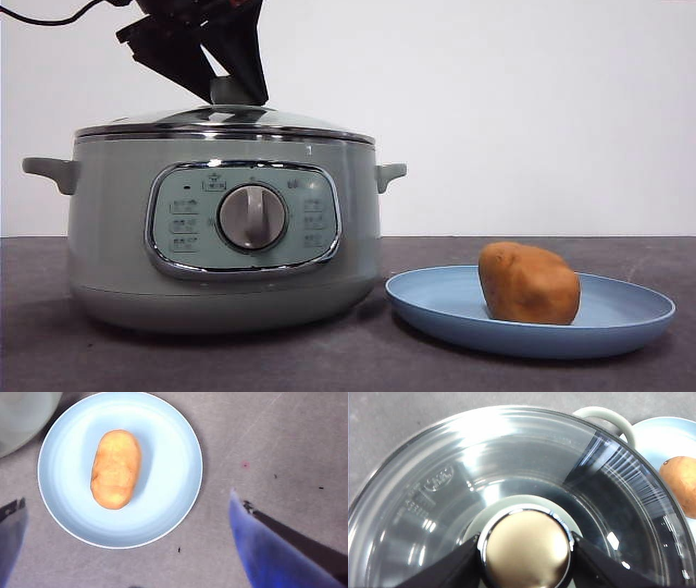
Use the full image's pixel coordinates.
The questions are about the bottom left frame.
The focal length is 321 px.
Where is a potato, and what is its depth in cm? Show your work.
Position in the image: (115, 469)
Edge pixels: (107, 508), (125, 430)
Size in the image = sqrt((125 - 107)^2 + (508 - 430)^2) = 80 px
Physical size: about 9.0 cm
Depth = focal length * physical size / size in the image = 321 * 9.0 / 80 = 36.1 cm
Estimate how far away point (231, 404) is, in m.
0.438
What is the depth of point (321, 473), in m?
0.398
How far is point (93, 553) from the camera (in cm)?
38.1
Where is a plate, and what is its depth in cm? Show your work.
Position in the image: (170, 445)
Edge pixels: (37, 469), (202, 469)
Size in the image = 202 - 37 = 165 px
Physical size: about 20.1 cm
Depth = focal length * physical size / size in the image = 321 * 20.1 / 165 = 39.1 cm
